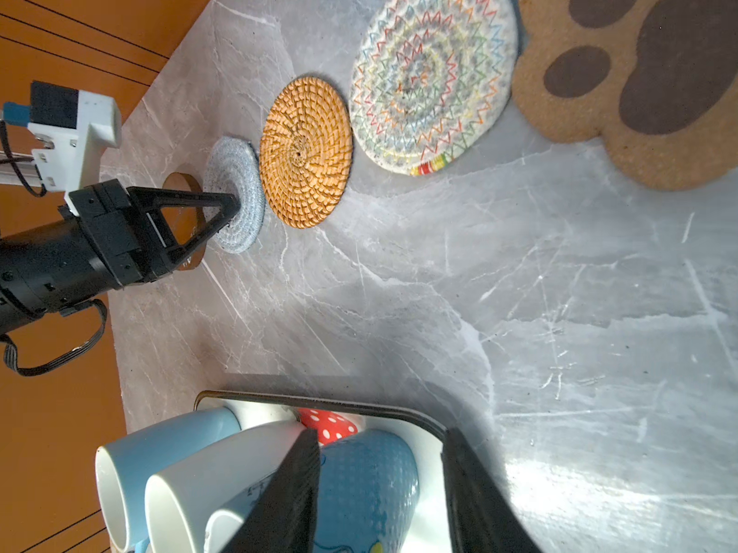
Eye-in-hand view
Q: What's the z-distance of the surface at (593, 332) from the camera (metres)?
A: ~0.140 m.
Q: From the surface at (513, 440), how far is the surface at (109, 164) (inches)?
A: ~28.3 in.
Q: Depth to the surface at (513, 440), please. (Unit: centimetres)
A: ~16.9 cm.
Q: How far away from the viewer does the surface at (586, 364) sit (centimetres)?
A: ~14.3 cm.
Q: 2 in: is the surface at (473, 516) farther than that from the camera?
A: Yep.
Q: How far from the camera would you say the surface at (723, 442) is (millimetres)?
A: ~117 mm.
